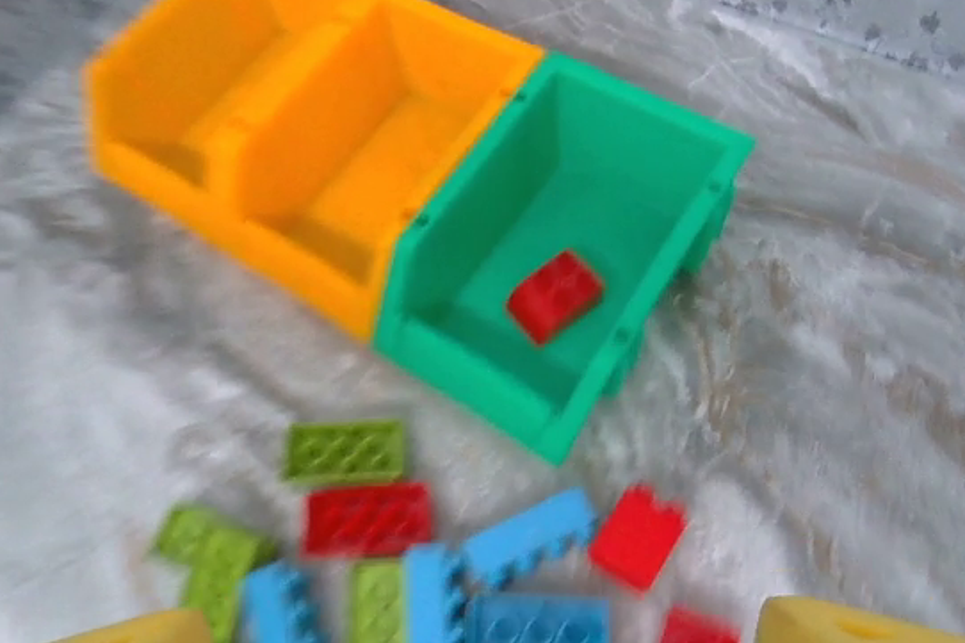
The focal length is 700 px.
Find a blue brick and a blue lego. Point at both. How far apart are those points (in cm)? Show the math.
Blue brick: at (502, 551), depth ≈ 32.6 cm
Blue lego: at (527, 631), depth ≈ 32.1 cm
Offset in the image plane ≈ 3.8 cm
Depth offset = 32.6 − 32.1 = 0.5 cm
Straight-line distance = √(offset in the image plane² + depth offset²) = √(3.8² + 0.5²) = 3.8 cm
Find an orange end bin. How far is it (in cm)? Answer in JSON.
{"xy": [289, 100], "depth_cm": 38.7}
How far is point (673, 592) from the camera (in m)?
0.338
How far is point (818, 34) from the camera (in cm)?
45.1
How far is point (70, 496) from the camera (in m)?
0.401
